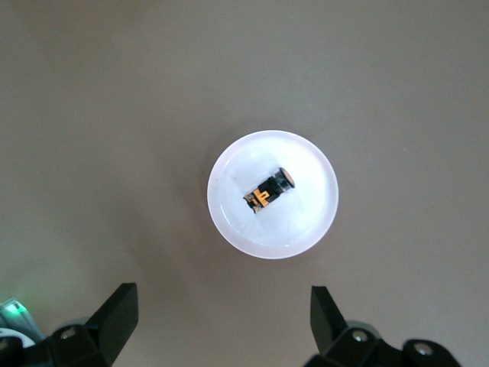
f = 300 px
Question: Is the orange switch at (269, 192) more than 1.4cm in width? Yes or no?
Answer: yes

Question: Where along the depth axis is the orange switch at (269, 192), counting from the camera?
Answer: 39.9cm

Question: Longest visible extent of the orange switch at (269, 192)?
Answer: 6.8cm

